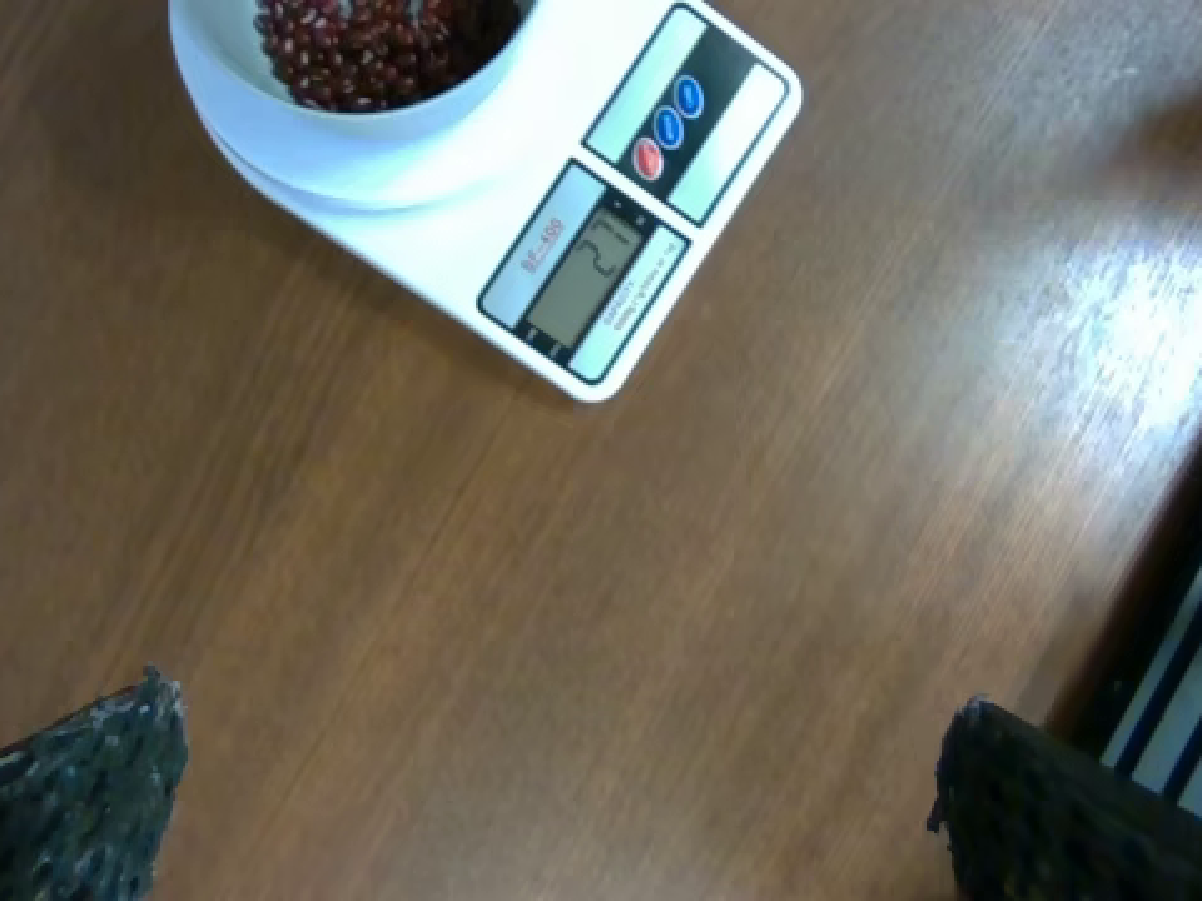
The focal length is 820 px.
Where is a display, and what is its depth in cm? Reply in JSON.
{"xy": [592, 266], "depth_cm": 30.7}
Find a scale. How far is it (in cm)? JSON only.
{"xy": [542, 213], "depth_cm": 30.4}
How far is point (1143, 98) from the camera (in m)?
0.333
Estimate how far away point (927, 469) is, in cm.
32.5
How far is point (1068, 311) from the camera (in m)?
0.329
